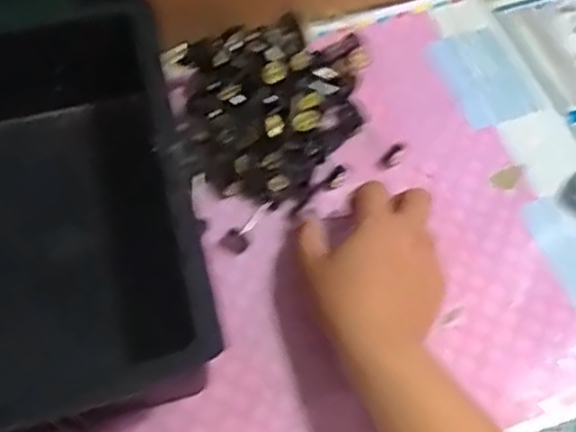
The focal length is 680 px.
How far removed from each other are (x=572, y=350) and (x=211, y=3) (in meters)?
0.405

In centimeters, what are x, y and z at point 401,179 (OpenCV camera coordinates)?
(9.3, -3.0, 55.9)

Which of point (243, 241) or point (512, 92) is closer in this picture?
point (243, 241)

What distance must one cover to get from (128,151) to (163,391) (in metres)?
0.189

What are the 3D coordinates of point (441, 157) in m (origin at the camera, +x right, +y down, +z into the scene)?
(0.129, -0.049, 0.567)

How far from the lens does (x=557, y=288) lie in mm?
503

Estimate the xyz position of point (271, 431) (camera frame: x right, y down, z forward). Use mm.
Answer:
(-11, 144, 461)

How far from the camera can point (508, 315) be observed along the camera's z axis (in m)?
0.494

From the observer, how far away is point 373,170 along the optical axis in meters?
0.562

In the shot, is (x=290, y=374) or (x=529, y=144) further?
(x=529, y=144)

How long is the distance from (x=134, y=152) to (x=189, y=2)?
14.5cm

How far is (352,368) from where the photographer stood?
1.415 feet

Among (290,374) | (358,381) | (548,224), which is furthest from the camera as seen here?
(548,224)

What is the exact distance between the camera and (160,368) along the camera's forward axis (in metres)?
0.395

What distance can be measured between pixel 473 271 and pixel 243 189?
0.195m

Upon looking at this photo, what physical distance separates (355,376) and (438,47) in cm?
34.1

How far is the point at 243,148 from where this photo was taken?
54.9cm

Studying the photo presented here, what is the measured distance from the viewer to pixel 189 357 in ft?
1.302

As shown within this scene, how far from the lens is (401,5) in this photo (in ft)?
2.146

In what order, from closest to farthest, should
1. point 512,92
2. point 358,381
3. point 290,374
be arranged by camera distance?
1. point 358,381
2. point 290,374
3. point 512,92

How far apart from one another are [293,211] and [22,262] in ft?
0.679

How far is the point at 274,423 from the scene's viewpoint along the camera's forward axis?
0.463 m

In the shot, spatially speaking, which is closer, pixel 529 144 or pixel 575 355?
pixel 575 355
